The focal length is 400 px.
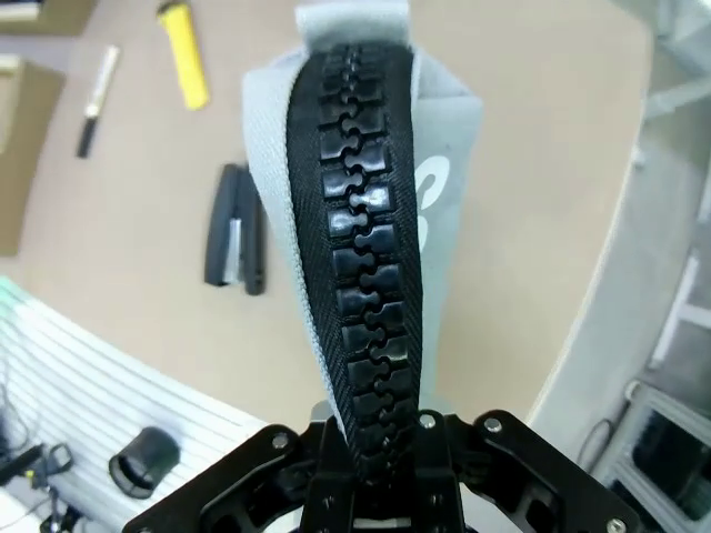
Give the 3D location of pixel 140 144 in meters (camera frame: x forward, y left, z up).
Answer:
(0.372, 0.228, 0.138)

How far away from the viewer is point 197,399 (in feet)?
1.795

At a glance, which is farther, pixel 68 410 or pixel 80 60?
pixel 68 410

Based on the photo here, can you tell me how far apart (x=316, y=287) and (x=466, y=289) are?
12.39 inches

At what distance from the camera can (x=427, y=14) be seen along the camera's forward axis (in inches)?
13.65

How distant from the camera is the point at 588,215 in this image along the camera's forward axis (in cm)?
36.2

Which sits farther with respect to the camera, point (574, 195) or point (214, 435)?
point (214, 435)

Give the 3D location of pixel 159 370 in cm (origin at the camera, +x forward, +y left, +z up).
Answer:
(39.8, 21.4, -10.3)

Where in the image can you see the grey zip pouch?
(444, 167)

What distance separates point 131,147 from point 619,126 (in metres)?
0.524

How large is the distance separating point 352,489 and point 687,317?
65.65 inches

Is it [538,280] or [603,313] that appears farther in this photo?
[603,313]

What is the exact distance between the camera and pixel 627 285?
3.992 feet

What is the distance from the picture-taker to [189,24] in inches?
13.68

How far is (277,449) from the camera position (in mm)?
98

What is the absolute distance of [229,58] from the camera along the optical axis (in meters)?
0.359

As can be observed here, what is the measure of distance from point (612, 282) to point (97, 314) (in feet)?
4.727

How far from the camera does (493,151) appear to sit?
0.359m
